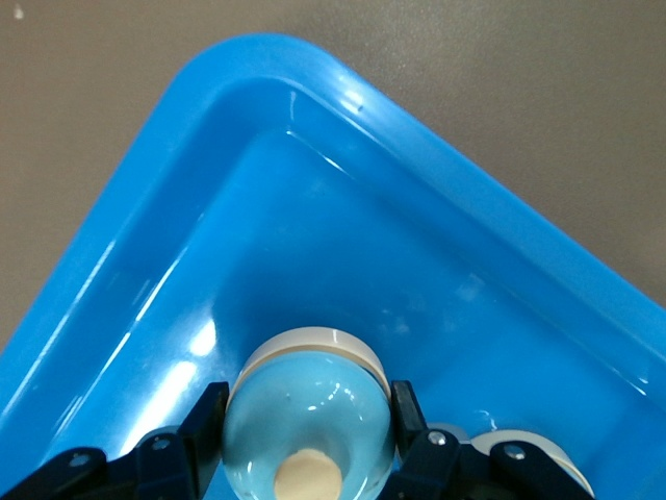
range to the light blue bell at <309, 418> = 12.2 centimetres
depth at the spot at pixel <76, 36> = 15.0 centimetres
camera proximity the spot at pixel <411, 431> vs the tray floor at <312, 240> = the spot at pixel <411, 431>
